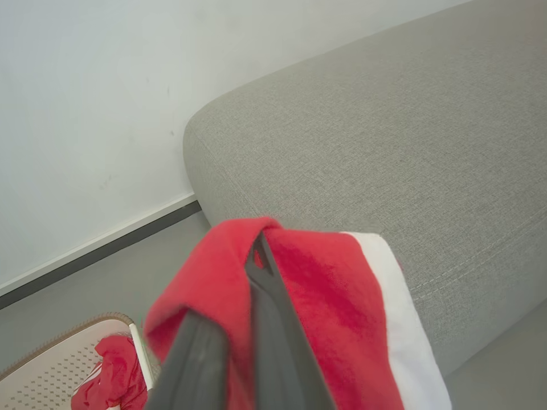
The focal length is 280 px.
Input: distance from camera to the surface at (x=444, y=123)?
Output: Approx. 31.5 centimetres.
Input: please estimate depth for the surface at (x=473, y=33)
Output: Approx. 46.2 centimetres.
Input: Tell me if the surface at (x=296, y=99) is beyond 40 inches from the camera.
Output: No.
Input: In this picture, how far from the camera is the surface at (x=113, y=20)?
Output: Approx. 51.5 centimetres.
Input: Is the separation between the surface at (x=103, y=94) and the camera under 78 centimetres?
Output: Yes.
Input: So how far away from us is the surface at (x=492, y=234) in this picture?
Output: Approx. 24.4 centimetres.
